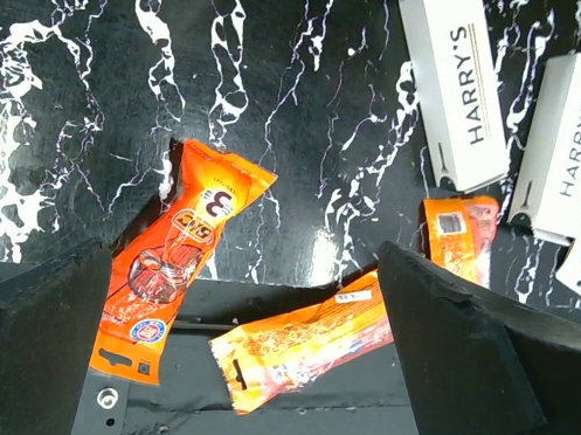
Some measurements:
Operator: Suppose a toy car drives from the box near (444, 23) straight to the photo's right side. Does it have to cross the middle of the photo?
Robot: no
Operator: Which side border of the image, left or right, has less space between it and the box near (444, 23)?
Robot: right
